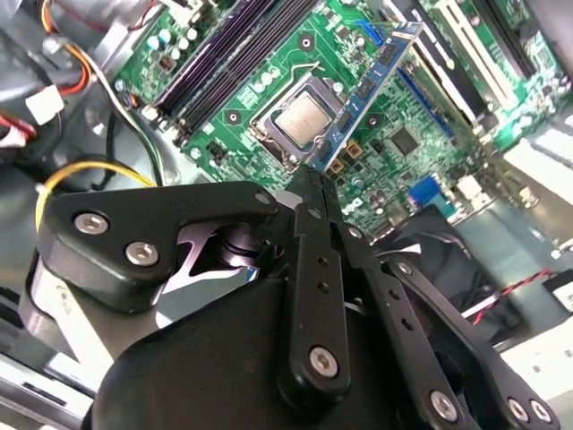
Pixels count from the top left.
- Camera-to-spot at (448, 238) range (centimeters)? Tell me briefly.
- About 21.8 cm.
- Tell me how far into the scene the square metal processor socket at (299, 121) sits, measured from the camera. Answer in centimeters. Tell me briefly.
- Roughly 26.4 cm from the viewpoint.
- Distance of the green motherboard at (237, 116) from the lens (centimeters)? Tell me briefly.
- Looks like 26.9 cm.
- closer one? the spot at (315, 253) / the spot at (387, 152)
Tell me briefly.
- The spot at (315, 253) is closer.
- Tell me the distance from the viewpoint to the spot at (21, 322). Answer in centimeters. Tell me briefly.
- Maybe 18.7 cm.
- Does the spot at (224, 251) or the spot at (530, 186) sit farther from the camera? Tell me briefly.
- The spot at (530, 186) is further.
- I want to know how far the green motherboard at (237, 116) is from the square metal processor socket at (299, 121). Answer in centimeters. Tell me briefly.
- It's about 4.7 cm.
